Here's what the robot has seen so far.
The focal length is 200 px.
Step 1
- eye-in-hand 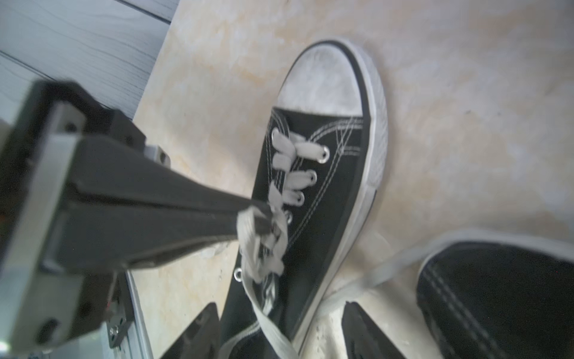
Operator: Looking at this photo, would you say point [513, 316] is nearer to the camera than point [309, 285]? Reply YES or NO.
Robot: YES
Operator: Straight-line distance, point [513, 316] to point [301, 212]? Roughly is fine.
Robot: 95 millimetres
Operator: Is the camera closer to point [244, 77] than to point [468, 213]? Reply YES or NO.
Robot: NO
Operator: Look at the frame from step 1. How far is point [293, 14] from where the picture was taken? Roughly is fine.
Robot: 203 millimetres
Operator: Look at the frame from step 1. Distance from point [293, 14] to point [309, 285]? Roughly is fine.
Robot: 234 millimetres
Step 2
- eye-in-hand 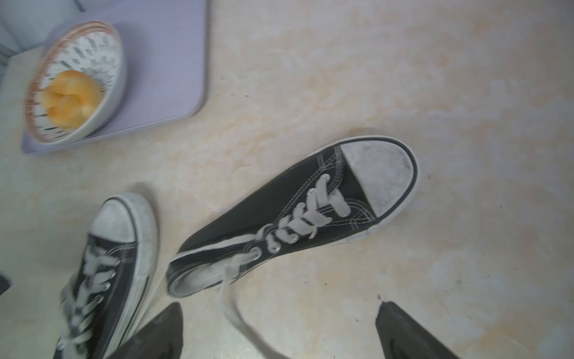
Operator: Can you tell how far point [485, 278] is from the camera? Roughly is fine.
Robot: 167 millimetres
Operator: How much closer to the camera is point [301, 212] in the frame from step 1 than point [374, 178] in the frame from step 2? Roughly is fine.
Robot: 34 millimetres
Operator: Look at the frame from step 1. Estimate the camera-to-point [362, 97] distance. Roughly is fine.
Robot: 116 millimetres
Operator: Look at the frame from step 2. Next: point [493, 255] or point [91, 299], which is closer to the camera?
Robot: point [493, 255]
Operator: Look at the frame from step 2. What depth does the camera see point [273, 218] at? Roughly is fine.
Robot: 185 millimetres
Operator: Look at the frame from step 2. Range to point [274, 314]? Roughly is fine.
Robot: 204 millimetres
